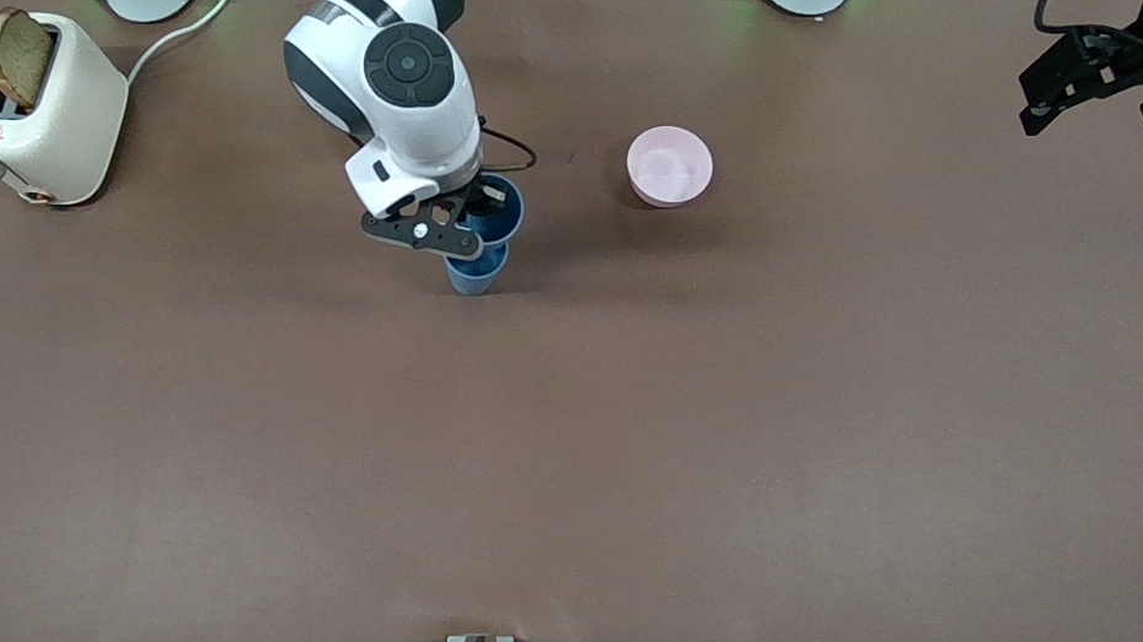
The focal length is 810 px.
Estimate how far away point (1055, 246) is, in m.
1.14
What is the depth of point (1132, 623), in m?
0.96
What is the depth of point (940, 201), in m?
1.16
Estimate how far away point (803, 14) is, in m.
1.27
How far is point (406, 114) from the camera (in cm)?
61.9
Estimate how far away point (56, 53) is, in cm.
107.8
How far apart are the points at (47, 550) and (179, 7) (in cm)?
82.7
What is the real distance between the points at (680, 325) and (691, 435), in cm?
14.9
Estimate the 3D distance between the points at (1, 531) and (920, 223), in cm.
130.6
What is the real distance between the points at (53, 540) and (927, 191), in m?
1.28
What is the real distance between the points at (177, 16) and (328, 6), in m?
0.76
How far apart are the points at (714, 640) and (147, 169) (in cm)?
100.7
